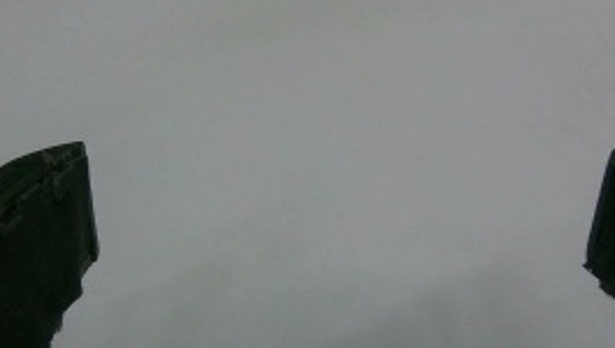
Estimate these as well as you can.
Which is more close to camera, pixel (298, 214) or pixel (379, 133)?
pixel (298, 214)
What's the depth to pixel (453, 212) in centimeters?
19.4cm
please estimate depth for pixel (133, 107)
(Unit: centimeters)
24.4cm
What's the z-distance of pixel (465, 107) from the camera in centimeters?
23.6cm
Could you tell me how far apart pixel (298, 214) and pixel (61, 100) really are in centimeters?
14.2cm
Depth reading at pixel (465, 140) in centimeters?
22.1cm
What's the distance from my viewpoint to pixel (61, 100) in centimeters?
24.9cm
